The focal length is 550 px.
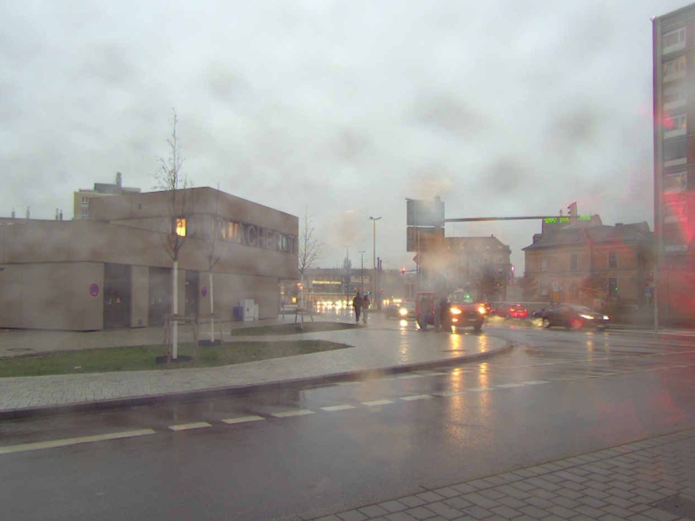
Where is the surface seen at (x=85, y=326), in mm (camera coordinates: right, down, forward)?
(-11086, 2679, 22094)

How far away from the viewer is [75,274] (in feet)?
72.0

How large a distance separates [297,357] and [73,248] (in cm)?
1440

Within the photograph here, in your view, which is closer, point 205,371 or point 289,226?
point 205,371

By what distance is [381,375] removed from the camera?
10.2 metres

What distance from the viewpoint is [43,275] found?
22.5m

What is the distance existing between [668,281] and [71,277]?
63.6m

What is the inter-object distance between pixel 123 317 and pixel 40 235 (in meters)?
5.04

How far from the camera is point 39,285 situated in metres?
22.6

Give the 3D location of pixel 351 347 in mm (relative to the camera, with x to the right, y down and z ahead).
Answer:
(103, 2320, 15116)

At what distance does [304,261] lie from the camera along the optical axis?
26.3 m

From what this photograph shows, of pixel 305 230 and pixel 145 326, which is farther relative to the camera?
pixel 305 230

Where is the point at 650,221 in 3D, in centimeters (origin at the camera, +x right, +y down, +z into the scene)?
(4015, -496, 7813)

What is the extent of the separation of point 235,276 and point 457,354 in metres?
22.4

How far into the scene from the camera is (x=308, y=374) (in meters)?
9.53

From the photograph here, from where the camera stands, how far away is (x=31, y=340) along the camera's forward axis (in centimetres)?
1745

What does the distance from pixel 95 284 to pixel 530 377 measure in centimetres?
1880

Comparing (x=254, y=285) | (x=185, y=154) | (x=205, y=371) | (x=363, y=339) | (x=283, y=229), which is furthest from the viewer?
(x=283, y=229)

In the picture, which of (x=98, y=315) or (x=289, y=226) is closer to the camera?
(x=98, y=315)

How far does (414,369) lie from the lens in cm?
1067

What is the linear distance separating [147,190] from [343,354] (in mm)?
23394

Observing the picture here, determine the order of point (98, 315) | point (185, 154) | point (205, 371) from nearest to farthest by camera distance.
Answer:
point (205, 371), point (185, 154), point (98, 315)

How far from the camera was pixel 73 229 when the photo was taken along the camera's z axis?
2216 cm
